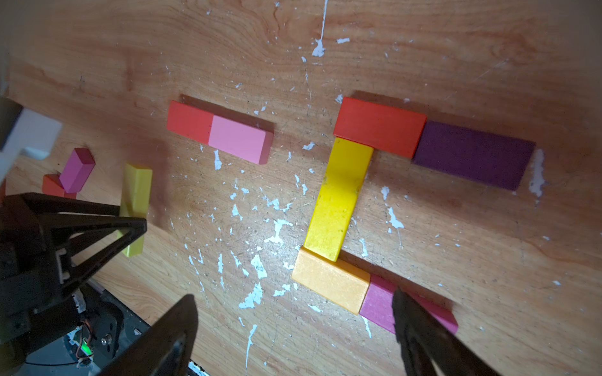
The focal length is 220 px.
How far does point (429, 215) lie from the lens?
0.166 metres

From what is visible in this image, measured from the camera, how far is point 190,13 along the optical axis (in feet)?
0.734

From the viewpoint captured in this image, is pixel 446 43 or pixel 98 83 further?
pixel 98 83

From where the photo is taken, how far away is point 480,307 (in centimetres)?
16.0

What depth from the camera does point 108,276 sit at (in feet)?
1.018

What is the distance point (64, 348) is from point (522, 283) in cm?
62.8

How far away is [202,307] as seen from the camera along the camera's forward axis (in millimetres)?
251

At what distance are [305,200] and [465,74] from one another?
14.6 centimetres

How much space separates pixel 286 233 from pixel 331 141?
3.54 inches

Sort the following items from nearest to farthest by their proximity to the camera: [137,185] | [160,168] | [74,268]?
[74,268]
[137,185]
[160,168]

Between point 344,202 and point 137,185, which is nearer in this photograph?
point 344,202

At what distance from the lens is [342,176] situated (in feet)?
0.558

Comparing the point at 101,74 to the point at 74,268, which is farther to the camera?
the point at 101,74

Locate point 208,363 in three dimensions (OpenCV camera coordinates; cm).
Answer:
(-10.9, 19.2, 25.5)

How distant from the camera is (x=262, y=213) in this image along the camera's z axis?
0.214 metres

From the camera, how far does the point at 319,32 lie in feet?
0.593

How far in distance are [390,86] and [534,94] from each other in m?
0.085

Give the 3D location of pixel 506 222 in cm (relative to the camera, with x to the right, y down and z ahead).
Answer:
(13.8, 2.2, 15.0)

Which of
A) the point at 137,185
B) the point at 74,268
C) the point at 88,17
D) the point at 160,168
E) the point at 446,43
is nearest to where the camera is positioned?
the point at 446,43

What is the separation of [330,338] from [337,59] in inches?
9.00

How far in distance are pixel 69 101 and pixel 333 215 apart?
0.423m

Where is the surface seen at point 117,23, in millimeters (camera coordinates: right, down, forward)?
(-235, -196, 263)

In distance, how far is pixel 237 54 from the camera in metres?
0.209
